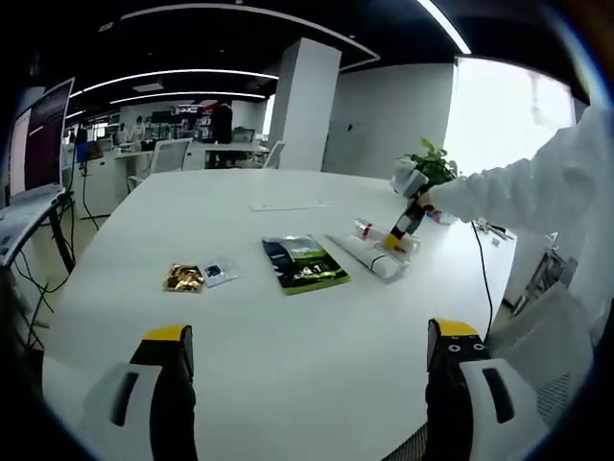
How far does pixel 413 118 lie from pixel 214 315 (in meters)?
3.169

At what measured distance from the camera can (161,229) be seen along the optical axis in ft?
1.229

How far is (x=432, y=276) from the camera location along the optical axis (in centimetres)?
38.4

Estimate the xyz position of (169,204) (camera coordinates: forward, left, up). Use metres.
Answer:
(0.498, 0.422, 0.078)

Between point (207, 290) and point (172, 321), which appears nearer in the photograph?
point (172, 321)

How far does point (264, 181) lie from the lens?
0.837 meters

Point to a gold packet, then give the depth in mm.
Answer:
(182, 279), 262 mm

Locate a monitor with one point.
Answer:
(38, 144)

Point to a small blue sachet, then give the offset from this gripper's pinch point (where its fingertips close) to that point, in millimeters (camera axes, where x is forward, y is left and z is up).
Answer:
(217, 272), offset (173, 147, -17)

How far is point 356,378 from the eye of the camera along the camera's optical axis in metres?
0.177

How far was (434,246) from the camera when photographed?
0.531 metres

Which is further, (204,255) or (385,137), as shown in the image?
(385,137)

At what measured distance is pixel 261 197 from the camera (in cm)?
65.0

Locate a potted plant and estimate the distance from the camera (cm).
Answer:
(436, 165), 84.6 cm

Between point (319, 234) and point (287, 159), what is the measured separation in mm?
2805

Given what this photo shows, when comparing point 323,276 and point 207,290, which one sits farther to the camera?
point 323,276

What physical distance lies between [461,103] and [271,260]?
2.921 m

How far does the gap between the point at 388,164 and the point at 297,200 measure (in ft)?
8.805

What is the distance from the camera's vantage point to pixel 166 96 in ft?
12.085

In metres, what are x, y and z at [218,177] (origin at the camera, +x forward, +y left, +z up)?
(0.822, 0.413, 0.236)

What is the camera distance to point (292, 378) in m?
0.170

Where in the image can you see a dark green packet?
(305,265)

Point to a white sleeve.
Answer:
(523,197)
